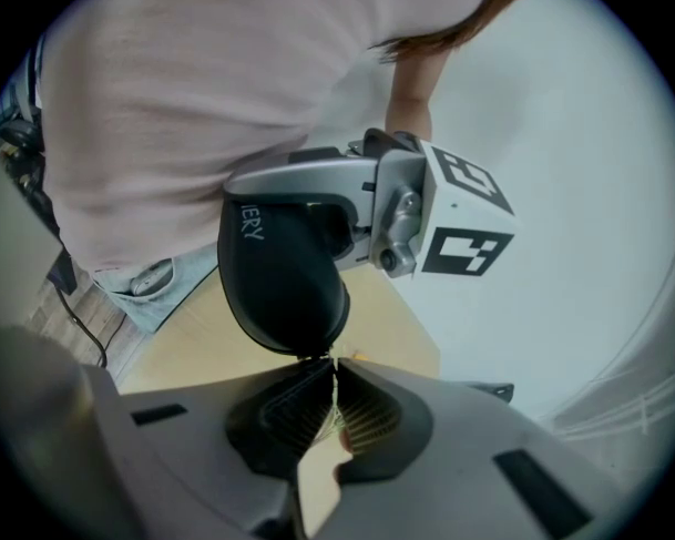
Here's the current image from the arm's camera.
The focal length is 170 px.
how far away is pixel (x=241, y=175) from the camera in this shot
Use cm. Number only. 10.0
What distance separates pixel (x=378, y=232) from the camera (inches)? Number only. 5.3
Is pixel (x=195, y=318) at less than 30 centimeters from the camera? Yes
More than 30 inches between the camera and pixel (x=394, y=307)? No
